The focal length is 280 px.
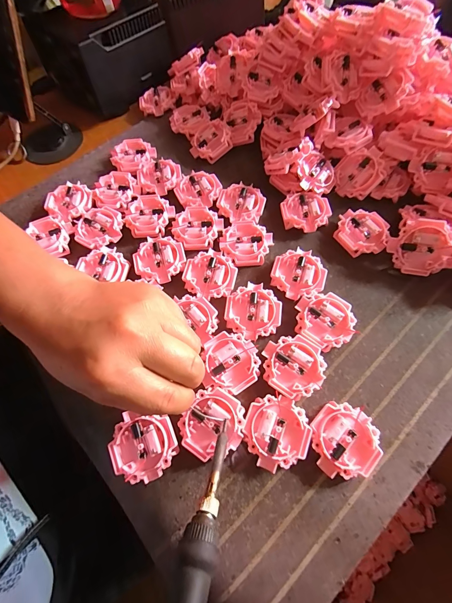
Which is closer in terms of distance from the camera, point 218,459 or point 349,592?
point 218,459

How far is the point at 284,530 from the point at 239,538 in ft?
0.111

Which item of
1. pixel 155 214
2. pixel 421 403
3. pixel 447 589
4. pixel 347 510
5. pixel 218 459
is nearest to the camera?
pixel 218 459

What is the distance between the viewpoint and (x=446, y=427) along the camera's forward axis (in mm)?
231

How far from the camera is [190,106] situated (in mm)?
382

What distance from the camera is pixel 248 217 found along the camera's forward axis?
303 millimetres

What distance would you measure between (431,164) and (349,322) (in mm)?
199

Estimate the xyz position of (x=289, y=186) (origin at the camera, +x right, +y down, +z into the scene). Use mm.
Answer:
(74, -134, 321)

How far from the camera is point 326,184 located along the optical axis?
12.42 inches

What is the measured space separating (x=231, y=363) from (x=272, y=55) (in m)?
0.361

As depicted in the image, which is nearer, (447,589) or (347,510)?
(347,510)

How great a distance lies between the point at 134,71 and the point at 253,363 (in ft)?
1.419

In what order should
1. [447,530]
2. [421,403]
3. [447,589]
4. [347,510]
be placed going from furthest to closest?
[447,530], [447,589], [421,403], [347,510]

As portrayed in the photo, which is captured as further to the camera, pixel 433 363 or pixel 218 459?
pixel 433 363

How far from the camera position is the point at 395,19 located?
0.282 m

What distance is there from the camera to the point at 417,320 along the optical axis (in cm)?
26.8

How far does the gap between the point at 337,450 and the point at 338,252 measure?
19.3cm

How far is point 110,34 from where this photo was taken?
33.8 centimetres

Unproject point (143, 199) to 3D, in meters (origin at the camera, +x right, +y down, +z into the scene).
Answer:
(-0.096, -0.118, 0.321)

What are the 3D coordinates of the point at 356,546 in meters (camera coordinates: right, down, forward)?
(0.096, 0.180, 0.202)

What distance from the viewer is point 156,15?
1.214ft

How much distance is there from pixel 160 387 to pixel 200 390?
3.07 inches

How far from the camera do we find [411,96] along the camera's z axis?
0.965 feet
